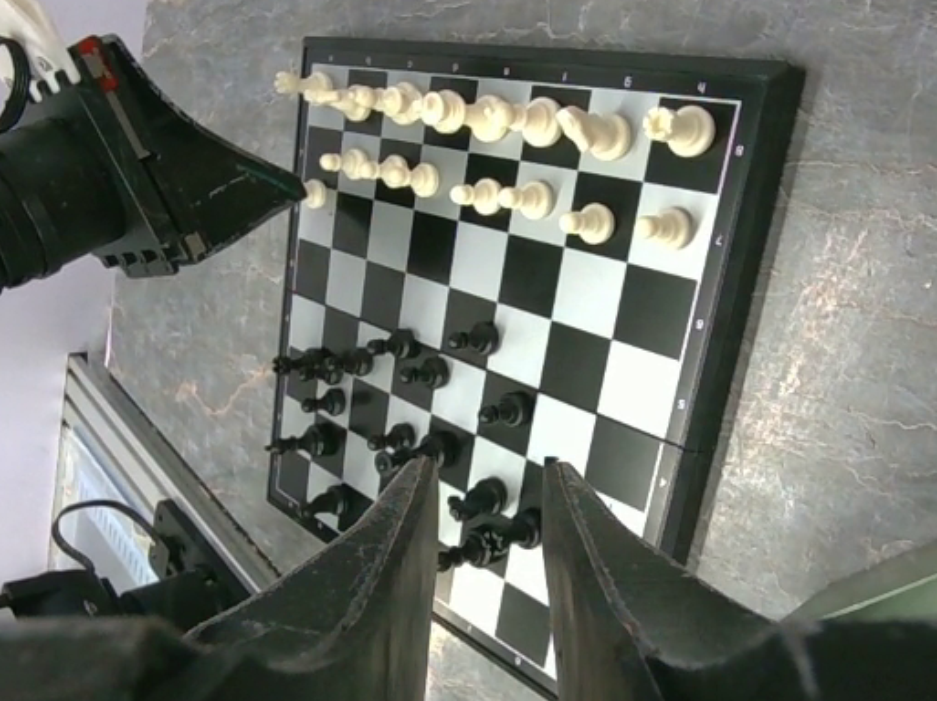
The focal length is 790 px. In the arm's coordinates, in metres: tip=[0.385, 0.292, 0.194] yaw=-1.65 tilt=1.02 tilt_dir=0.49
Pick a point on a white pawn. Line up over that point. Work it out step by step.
White pawn: at (665, 227)
Where the gripper would land: (819, 396)
Error right in the image: about -0.046 m
Error up in the image: about 0.062 m
Image right, in the arm's axes = (cos(yaw), sin(yaw)) = (cos(-1.65), sin(-1.65)) = (-0.079, -0.997)
Image up, in the arm's axes = (-sin(yaw), cos(yaw)) = (0.997, -0.079)
Move = error right * image right + error up * image up = -0.046 * (-0.079, -0.997) + 0.062 * (0.997, -0.079) = (0.065, 0.041) m
New position = tip + move = (0.385, 0.292) + (0.065, 0.041) = (0.450, 0.333) m
Length of the move = sqrt(0.065^2 + 0.041^2) = 0.077 m
Already lined up (within 0.02 m)? 0.077 >= 0.02, so no
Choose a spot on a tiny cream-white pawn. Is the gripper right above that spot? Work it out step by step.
Tiny cream-white pawn: at (590, 221)
Where the gripper would land: (819, 396)
Error right in the image: about -0.079 m
Error up in the image: about 0.066 m
Image right, in the arm's axes = (cos(yaw), sin(yaw)) = (cos(-1.65), sin(-1.65)) = (-0.079, -0.997)
Image up, in the arm's axes = (-sin(yaw), cos(yaw)) = (0.997, -0.079)
Move = error right * image right + error up * image up = -0.079 * (-0.079, -0.997) + 0.066 * (0.997, -0.079) = (0.072, 0.074) m
New position = tip + move = (0.385, 0.292) + (0.072, 0.074) = (0.457, 0.366) m
Length of the move = sqrt(0.072^2 + 0.074^2) = 0.103 m
Lined up (within 0.02 m)? 0.103 >= 0.02, so no
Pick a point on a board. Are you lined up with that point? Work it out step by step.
Board: at (618, 313)
Where the gripper would land: (819, 396)
Error right in the image: about -0.076 m
Error up in the image: about 0.030 m
Image right, in the arm's axes = (cos(yaw), sin(yaw)) = (cos(-1.65), sin(-1.65)) = (-0.079, -0.997)
Image up, in the arm's axes = (-sin(yaw), cos(yaw)) = (0.997, -0.079)
Move = error right * image right + error up * image up = -0.076 * (-0.079, -0.997) + 0.030 * (0.997, -0.079) = (0.036, 0.073) m
New position = tip + move = (0.385, 0.292) + (0.036, 0.073) = (0.421, 0.365) m
Length of the move = sqrt(0.036^2 + 0.073^2) = 0.081 m
Lined up (within 0.02 m)? 0.081 >= 0.02, so no
